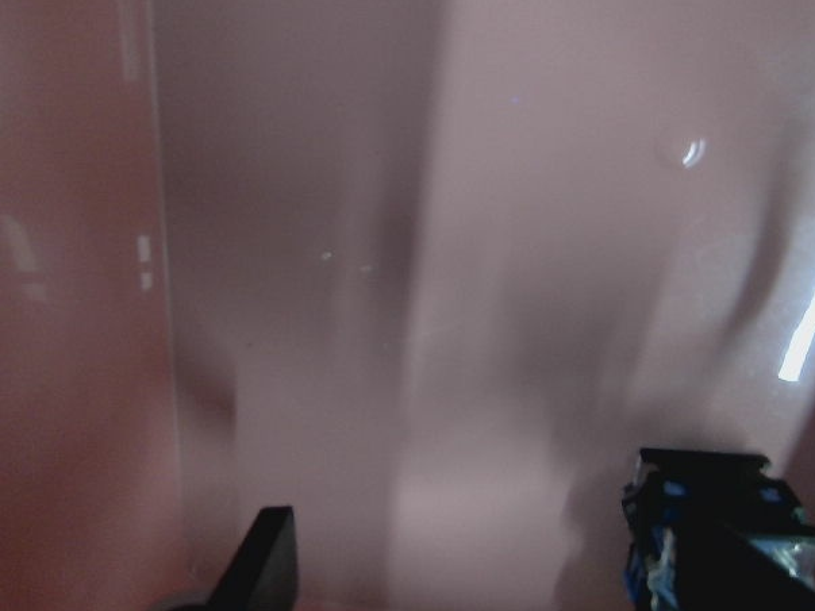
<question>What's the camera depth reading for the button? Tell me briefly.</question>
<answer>About 0.127 metres from the camera.</answer>
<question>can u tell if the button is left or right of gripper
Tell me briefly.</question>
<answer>Right, that's it.</answer>
